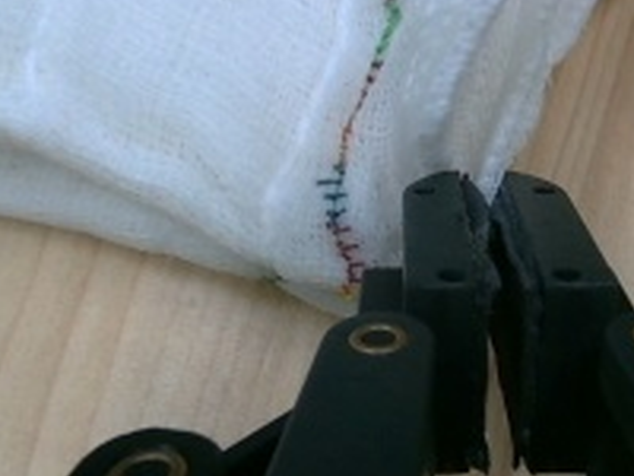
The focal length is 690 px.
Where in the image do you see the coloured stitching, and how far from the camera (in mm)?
[391, 23], 110 mm

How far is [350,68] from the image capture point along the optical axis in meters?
0.109

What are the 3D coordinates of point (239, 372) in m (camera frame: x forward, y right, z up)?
(0.124, -0.013, -0.024)

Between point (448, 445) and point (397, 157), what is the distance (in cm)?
4.3

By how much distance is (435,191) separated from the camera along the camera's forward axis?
0.320 ft

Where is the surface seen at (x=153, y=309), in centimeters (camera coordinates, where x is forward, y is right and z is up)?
(13.3, -2.9, -1.3)

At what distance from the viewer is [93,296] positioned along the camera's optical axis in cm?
13.7

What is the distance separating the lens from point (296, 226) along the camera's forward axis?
10.3 cm

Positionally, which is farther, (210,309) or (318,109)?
(210,309)

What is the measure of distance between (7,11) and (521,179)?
9.2 centimetres

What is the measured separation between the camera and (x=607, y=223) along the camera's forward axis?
11.7 centimetres

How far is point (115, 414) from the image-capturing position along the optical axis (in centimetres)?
12.7

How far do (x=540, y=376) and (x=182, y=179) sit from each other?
69 mm

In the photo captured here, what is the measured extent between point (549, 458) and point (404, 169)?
46 mm

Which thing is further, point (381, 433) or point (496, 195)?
point (496, 195)

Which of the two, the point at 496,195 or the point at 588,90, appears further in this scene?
the point at 588,90

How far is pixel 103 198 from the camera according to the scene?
0.432ft

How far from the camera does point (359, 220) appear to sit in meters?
0.102
